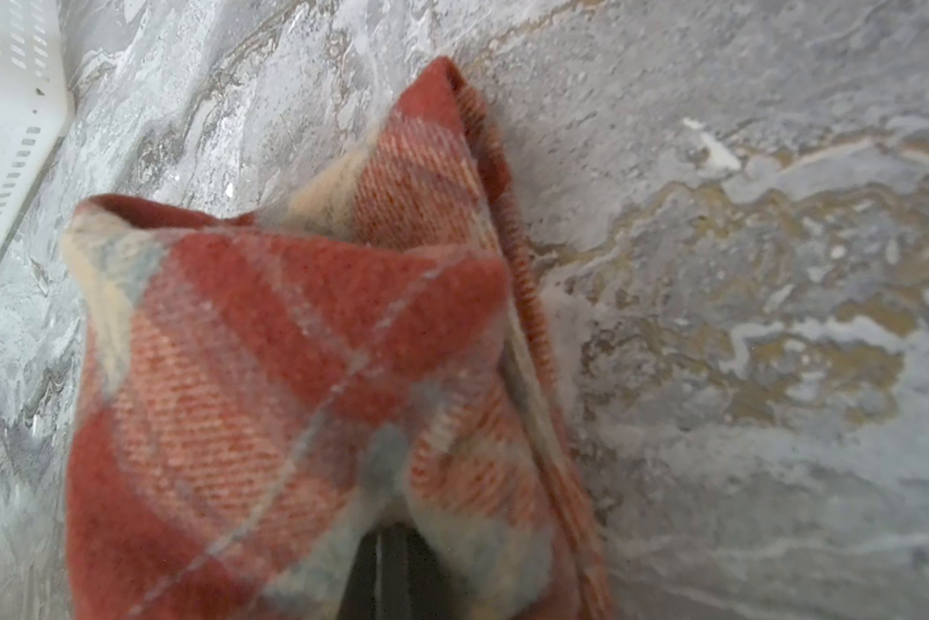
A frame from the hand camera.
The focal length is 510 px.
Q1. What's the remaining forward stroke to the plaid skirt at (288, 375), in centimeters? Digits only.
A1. 1.1

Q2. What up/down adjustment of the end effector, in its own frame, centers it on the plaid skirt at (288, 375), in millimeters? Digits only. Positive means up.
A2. 32

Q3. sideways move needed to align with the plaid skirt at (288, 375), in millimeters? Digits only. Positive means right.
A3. -21

